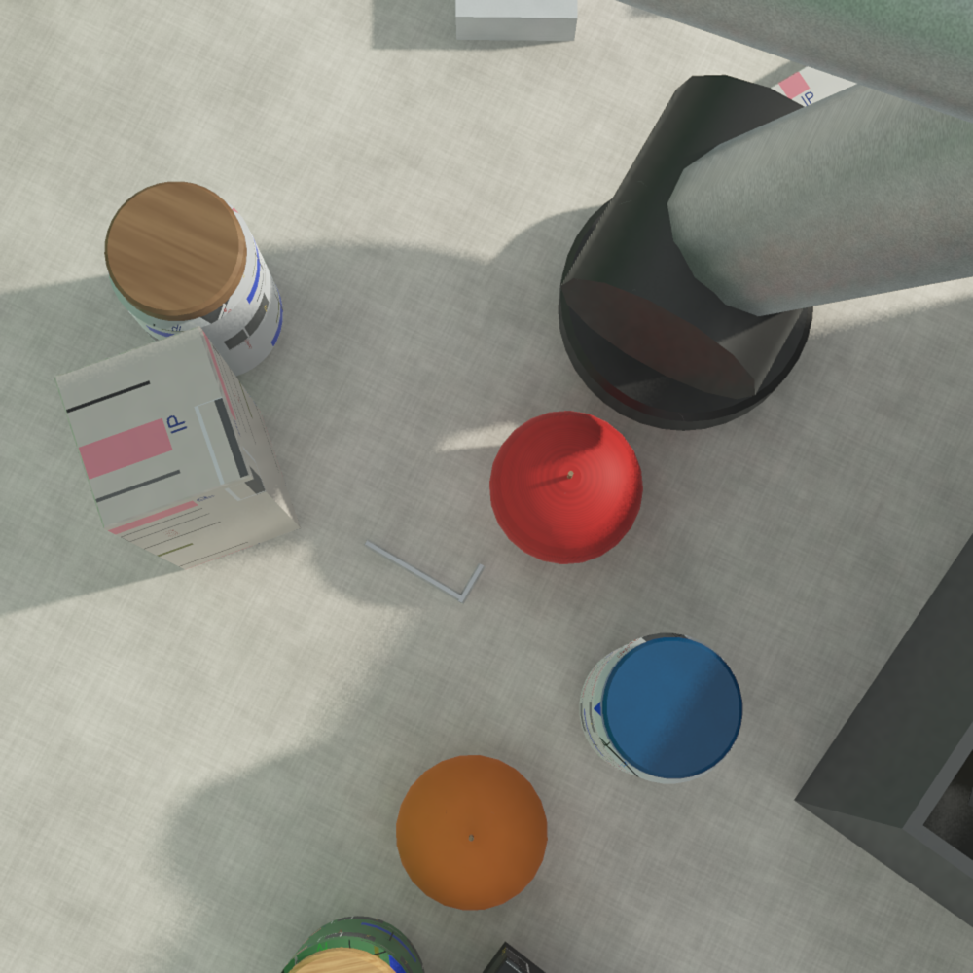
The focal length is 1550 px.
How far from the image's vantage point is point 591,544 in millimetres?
805

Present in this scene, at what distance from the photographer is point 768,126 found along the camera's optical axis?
2.127 ft

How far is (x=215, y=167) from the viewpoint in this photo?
89.5 centimetres

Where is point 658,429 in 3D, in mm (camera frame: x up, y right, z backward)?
(32, 97, -873)

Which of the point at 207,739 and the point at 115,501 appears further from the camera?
the point at 207,739

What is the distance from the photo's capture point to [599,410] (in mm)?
875

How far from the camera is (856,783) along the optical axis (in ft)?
2.43

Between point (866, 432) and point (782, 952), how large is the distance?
28.9 cm

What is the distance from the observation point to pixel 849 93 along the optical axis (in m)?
0.58

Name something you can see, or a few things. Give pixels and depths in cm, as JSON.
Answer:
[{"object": "hex key", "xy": [427, 577], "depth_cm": 85.7}]

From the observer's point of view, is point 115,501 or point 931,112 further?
point 115,501

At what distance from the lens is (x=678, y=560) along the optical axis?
86.3cm

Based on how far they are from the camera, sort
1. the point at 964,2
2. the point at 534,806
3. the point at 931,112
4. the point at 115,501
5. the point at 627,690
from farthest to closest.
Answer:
the point at 534,806 → the point at 627,690 → the point at 115,501 → the point at 931,112 → the point at 964,2

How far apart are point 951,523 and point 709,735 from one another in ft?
0.78

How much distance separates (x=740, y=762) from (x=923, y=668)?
0.13 meters

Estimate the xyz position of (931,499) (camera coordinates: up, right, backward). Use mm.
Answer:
(-7, 249, -868)

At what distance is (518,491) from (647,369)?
107 millimetres

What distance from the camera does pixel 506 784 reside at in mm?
785
